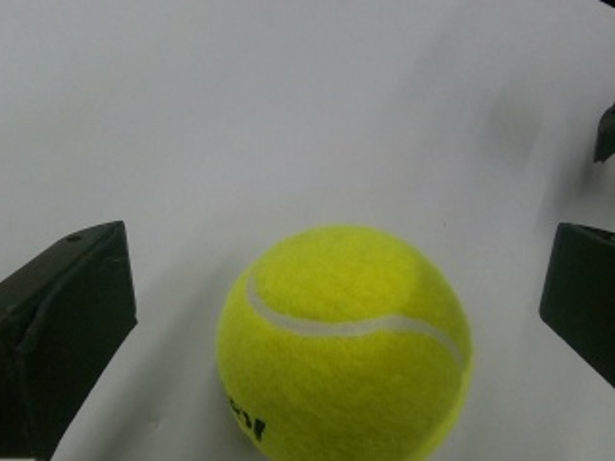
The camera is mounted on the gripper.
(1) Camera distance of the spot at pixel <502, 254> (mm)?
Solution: ~188 millimeters
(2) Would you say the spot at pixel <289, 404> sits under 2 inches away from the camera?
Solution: no
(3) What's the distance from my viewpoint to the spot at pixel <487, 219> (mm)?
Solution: ~196 millimeters
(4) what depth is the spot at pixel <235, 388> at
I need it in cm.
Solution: ~9.5 centimeters
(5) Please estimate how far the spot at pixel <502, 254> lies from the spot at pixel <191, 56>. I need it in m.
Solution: ~0.169 meters
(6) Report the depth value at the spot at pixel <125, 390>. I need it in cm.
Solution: ~12.5 centimeters
